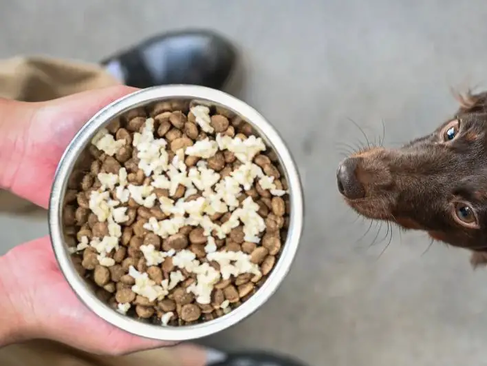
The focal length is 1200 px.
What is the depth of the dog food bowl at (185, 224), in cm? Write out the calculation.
Edge pixels: (175, 84), (175, 342)
True size ~ 17.7 cm
Size in the image = 342 - 84 = 258 px
Distance from the camera = focal length * true size / size in the image = 1200 * 17.7 / 258 = 82.3 cm
